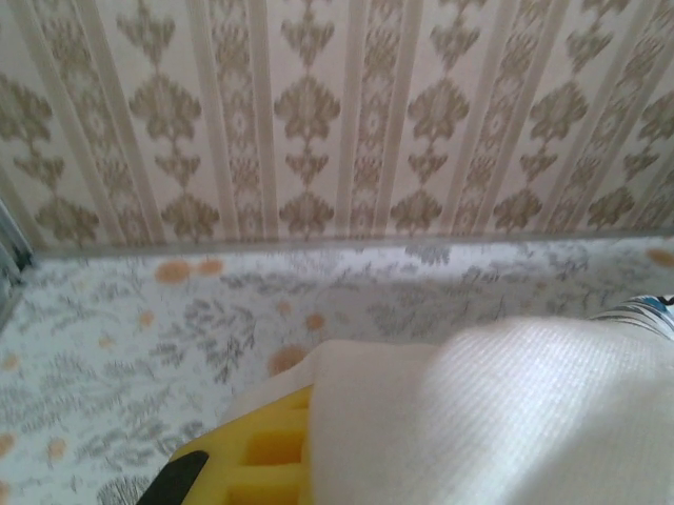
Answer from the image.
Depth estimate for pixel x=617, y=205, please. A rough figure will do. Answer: About 57 centimeters.
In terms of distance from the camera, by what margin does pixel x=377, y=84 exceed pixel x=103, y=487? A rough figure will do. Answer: Depth difference is 12 centimeters.
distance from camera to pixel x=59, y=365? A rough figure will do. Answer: The camera is 37 centimeters from pixel x=59, y=365.
